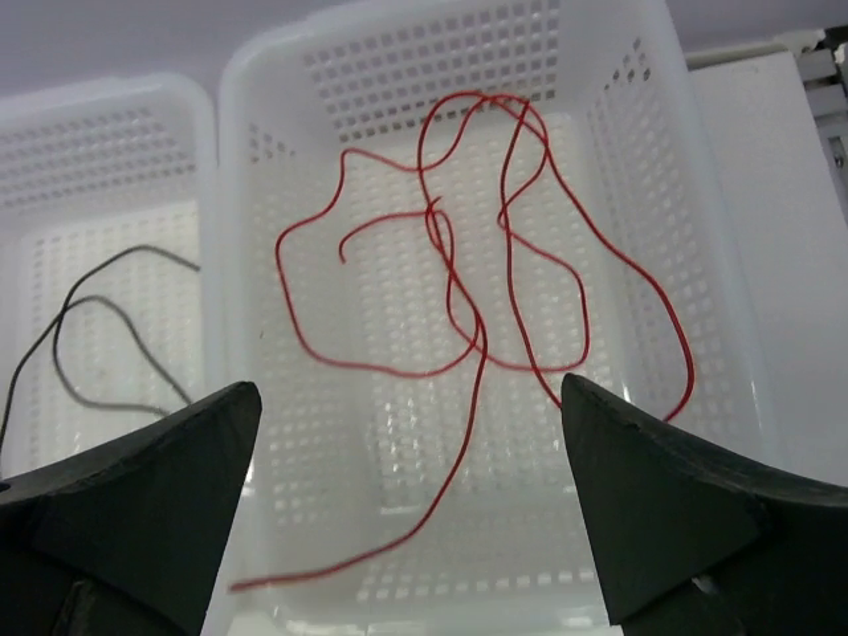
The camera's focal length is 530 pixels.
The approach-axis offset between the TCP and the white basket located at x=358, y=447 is 0.09 m.
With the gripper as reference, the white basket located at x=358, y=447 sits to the left.
